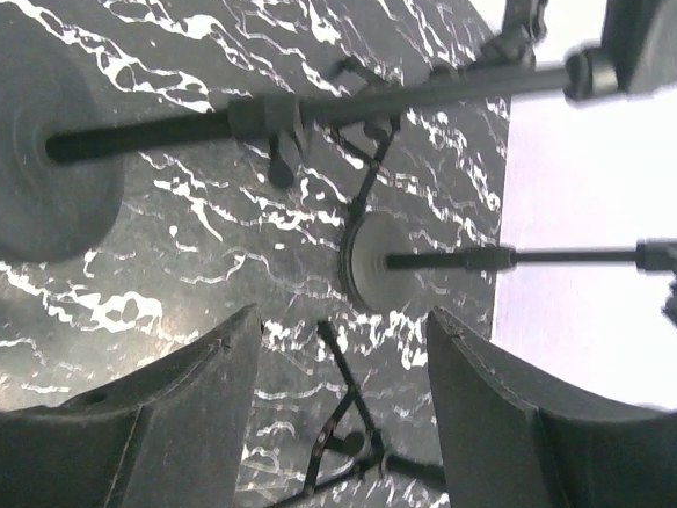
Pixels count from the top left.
**From the camera, how far is pixel (647, 115)? Answer in a sentence.**
Pixel (647, 115) appears at a camera distance of 61.3cm.

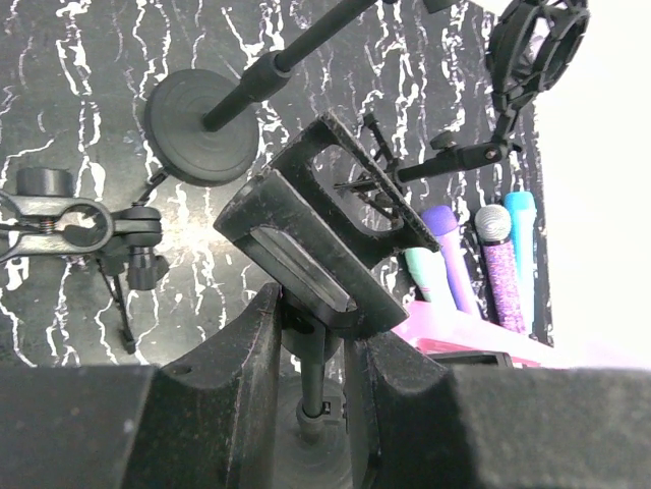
**From the camera, how far is pixel (264, 296)? Answer in a sentence.**
Pixel (264, 296) appears at a camera distance of 12.9cm.

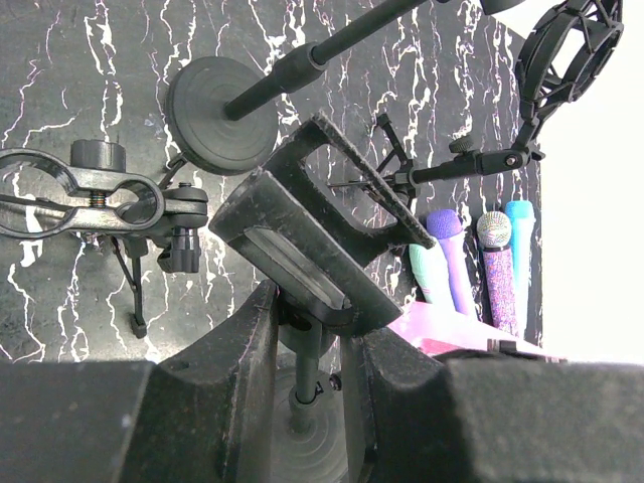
**From the camera, how far is pixel (104, 206)? Answer in a sentence.**
Pixel (104, 206) appears at a camera distance of 13.8cm.

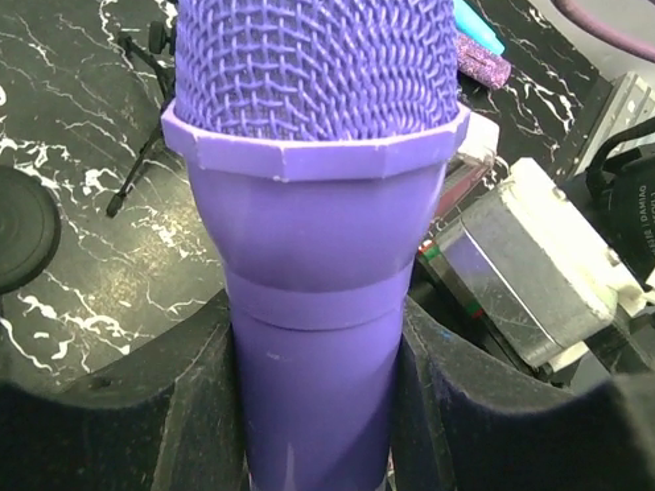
**From the camera, how far is pixel (565, 265)? Answer in a sentence.**
Pixel (565, 265) appears at a camera distance of 15.4cm.

